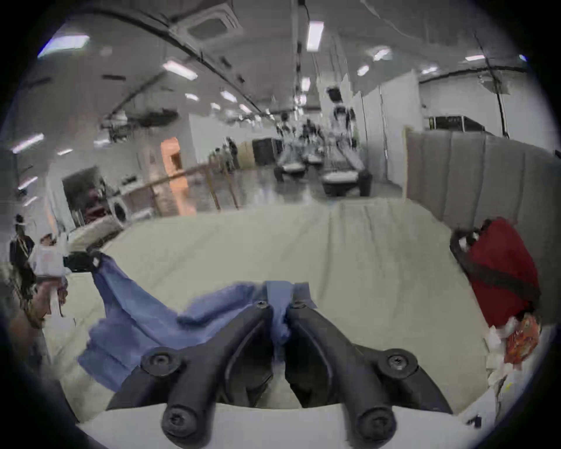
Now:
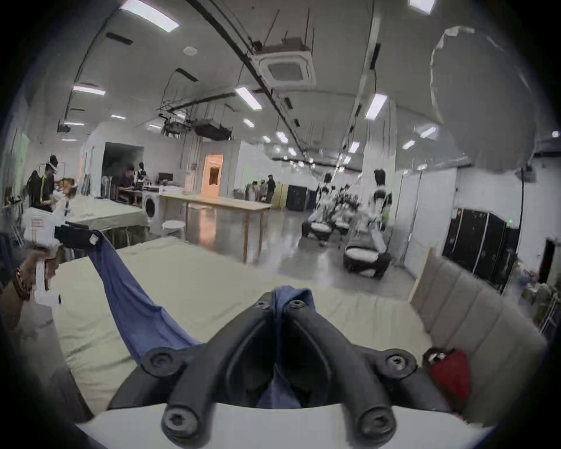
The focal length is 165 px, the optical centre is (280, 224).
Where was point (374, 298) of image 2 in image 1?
[362, 201]
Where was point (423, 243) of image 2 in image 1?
[400, 151]
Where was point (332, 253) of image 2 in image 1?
[312, 188]
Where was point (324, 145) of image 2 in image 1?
[275, 92]
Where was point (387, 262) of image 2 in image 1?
[369, 178]
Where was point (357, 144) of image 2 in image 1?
[308, 80]
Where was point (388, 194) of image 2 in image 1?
[349, 109]
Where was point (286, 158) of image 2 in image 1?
[241, 117]
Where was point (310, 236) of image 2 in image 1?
[286, 179]
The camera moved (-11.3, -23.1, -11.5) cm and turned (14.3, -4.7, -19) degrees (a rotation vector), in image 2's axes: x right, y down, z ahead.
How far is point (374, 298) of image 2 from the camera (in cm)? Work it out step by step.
Match in image 1: (362, 201)
Lens distortion: too large to triangulate
Depth by eye ≈ 83.6 cm
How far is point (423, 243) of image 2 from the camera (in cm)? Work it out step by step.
Match in image 1: (400, 151)
Lens distortion: too large to triangulate
Depth by eye ≈ 202.5 cm
